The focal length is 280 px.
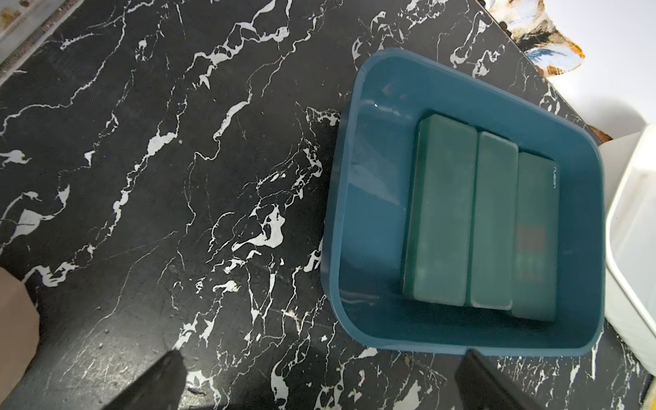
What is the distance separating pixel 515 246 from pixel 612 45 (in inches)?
12.28

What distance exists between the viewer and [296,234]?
11.32 inches

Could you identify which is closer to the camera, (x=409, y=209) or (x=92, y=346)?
(x=92, y=346)

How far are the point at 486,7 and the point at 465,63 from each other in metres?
0.125

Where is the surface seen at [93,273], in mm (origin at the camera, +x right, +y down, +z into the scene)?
(-191, 52, 226)

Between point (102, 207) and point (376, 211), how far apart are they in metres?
0.258

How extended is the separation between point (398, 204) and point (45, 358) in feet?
1.113

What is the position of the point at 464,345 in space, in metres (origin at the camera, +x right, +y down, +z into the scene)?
(0.122, 0.118, 0.253)

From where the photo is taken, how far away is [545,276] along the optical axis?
35.8cm

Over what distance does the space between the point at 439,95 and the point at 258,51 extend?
0.194 metres

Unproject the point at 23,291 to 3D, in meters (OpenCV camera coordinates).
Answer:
(-0.226, 0.060, 0.205)

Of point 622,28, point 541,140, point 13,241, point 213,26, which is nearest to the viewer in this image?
point 13,241

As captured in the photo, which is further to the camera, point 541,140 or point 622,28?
point 622,28

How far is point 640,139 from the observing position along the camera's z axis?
389mm

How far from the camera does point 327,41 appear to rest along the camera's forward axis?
317mm

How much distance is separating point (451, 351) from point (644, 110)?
0.500 metres

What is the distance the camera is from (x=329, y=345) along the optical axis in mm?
290

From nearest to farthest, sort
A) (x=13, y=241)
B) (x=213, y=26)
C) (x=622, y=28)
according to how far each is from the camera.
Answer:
(x=13, y=241)
(x=213, y=26)
(x=622, y=28)

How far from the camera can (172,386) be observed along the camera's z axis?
0.278 feet

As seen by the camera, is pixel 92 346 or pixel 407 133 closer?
pixel 92 346

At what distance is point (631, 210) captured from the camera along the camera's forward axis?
0.425 metres

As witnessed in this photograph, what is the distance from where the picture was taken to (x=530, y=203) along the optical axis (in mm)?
359

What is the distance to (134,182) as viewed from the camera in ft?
0.792
